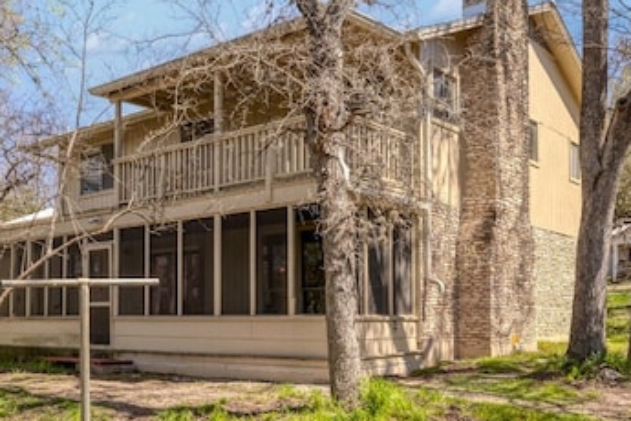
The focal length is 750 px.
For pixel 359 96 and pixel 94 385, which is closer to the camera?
pixel 359 96

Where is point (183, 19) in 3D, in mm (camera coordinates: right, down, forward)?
(-1727, -2491, 9925)

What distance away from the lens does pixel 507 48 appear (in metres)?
15.6

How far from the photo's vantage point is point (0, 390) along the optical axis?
1241cm

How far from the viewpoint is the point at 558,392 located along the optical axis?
10680 mm

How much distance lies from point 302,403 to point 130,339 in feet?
22.8

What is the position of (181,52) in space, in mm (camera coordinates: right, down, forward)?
(-1783, -2099, 10081)

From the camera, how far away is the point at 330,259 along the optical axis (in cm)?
912

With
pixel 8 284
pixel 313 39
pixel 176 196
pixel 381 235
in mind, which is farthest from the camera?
pixel 176 196

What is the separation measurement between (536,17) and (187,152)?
28.6 feet

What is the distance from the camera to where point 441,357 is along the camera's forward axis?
1407 centimetres

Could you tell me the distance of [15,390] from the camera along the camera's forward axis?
40.5 ft

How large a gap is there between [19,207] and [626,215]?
19.0 metres

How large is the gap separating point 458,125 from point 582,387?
19.7 ft

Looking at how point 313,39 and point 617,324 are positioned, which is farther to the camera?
point 617,324

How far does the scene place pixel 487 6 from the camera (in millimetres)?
15360

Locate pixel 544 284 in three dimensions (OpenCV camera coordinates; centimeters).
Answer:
(528, 173, 1749)

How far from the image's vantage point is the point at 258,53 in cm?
953

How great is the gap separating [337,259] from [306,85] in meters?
2.11

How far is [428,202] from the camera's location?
44.6 feet

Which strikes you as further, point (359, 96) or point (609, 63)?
point (609, 63)

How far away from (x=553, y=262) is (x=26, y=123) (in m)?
12.3

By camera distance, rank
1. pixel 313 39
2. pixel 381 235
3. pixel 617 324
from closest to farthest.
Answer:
pixel 313 39 < pixel 381 235 < pixel 617 324
